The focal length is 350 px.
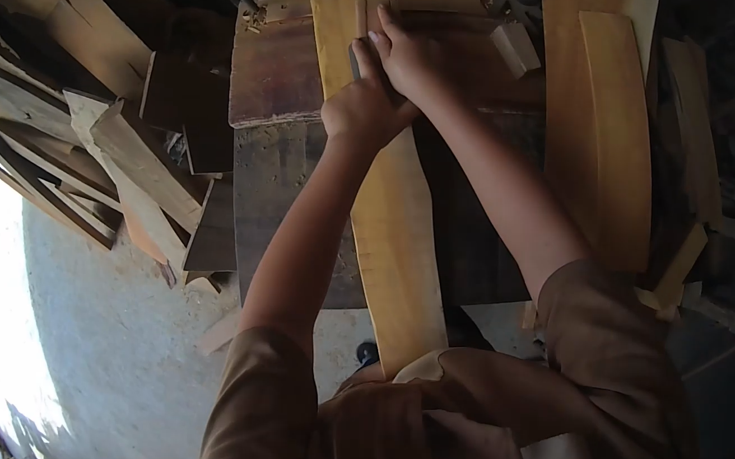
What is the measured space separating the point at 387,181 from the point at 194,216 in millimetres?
644

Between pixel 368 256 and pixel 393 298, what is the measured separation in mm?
69

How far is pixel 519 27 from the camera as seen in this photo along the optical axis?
39.6 centimetres

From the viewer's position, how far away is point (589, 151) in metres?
0.377

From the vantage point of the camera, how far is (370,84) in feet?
1.188

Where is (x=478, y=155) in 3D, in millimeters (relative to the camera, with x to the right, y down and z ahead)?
(107, -73, 318)

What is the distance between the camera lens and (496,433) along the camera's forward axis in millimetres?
169

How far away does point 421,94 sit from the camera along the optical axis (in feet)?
1.118

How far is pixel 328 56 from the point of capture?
0.430 m

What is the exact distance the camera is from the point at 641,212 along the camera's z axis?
343mm

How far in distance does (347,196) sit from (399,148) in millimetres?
137

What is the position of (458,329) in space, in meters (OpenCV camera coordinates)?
(0.153, 0.169, 0.554)

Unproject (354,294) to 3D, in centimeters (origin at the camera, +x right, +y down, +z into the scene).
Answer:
(-1.8, 9.2, 48.4)

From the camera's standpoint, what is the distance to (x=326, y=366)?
1.264m

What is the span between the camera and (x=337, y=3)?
421mm

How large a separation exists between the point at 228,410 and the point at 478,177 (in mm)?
304

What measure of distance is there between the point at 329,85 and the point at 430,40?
15.3 cm
